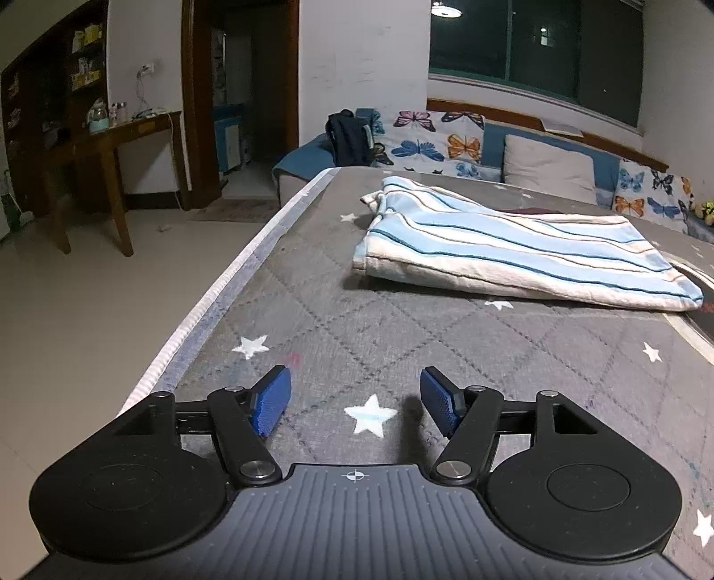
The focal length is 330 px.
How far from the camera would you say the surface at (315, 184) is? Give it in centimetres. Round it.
50
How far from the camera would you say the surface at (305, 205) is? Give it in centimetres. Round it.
42
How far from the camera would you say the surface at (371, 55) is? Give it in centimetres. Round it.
165
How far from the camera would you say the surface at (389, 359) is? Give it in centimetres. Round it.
20
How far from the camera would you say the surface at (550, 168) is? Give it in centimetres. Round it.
156
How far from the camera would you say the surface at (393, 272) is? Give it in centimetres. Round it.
25
